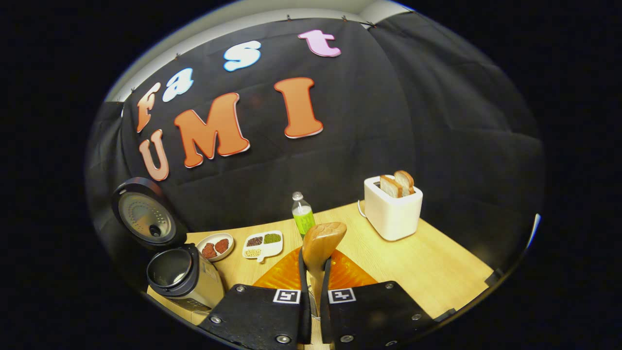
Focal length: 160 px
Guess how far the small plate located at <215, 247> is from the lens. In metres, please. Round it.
0.50 metres
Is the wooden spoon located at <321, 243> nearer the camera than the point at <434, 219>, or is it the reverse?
The wooden spoon located at <321, 243>
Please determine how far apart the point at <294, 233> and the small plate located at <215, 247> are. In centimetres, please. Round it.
36 centimetres
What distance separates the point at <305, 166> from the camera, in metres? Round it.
0.67 metres
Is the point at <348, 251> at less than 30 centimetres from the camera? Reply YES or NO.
NO
